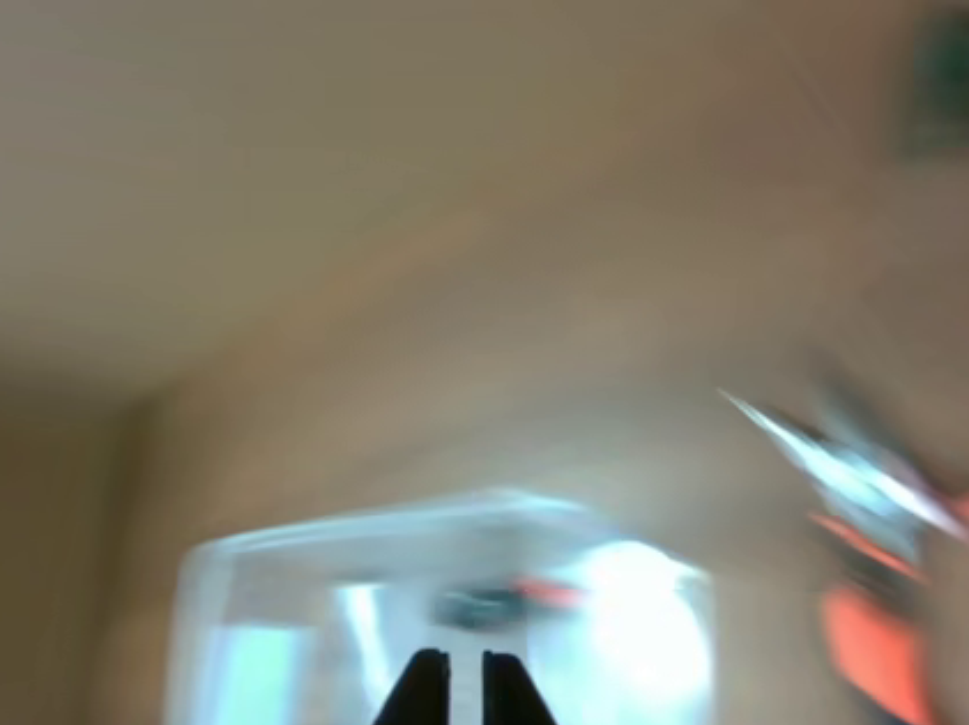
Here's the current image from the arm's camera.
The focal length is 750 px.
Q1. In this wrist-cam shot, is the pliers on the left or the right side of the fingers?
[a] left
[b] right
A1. [b]

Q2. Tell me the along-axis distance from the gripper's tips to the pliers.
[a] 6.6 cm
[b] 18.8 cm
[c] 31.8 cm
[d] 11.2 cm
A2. [b]

